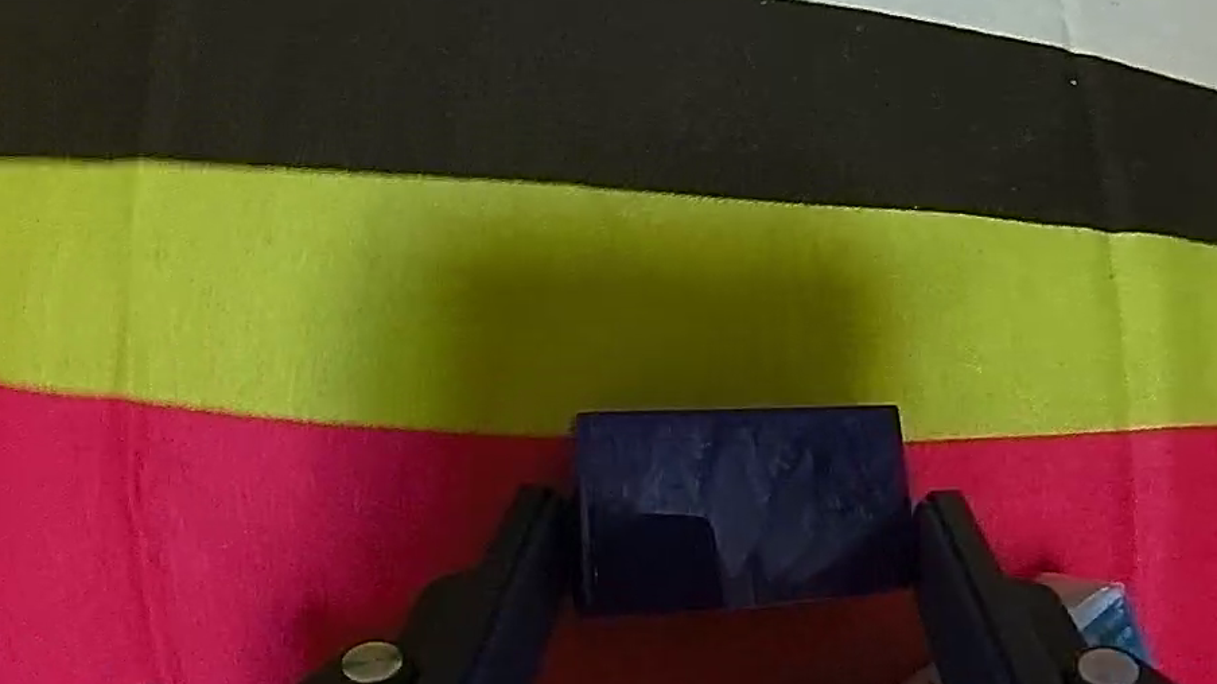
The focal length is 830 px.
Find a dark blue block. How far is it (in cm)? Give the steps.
Pixel: (739, 506)
Endpoints: (576, 515), (911, 507)
Span in pixels = sqrt((911 - 576)**2 + (515 - 507)**2) = 335 px
True span ~ 4.6 cm
Depth = focal length * true span / span in pixels = 830 * 4.6 / 335 = 11.4 cm
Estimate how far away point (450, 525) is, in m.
0.121
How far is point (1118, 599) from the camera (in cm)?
11.4
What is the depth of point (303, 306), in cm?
12.3
